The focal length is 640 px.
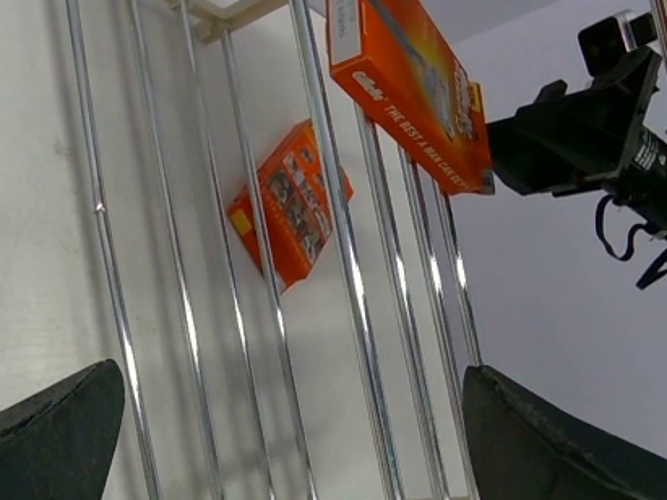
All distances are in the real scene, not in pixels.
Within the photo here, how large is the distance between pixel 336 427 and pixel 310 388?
0.055 metres

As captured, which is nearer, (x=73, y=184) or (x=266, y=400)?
(x=73, y=184)

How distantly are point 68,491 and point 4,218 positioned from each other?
299mm

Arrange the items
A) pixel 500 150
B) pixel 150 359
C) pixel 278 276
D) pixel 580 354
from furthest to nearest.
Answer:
1. pixel 580 354
2. pixel 278 276
3. pixel 500 150
4. pixel 150 359

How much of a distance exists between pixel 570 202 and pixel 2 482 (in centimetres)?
92.4

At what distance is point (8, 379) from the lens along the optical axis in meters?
0.343

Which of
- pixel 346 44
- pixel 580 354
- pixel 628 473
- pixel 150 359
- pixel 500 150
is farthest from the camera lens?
pixel 580 354

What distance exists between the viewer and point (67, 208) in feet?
1.341

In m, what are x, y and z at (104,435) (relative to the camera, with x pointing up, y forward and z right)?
(-0.040, 0.132, -0.049)

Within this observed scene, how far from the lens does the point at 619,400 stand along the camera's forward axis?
2.886ft

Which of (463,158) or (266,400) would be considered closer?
(463,158)

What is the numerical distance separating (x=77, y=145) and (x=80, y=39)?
7.0cm

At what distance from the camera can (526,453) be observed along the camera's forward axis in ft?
0.341

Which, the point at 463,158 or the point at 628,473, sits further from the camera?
the point at 463,158

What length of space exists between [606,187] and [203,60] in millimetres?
361

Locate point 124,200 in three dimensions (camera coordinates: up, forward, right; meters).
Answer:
(0.035, 0.456, -0.150)

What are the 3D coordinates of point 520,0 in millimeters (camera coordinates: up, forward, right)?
(346, 924, 260)

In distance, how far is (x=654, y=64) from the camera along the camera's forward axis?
1.545ft

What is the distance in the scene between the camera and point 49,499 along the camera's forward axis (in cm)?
10.4

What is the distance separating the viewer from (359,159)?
2.717 ft

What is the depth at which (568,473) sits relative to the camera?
0.087m

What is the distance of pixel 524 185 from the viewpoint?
522 mm

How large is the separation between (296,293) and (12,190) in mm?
303
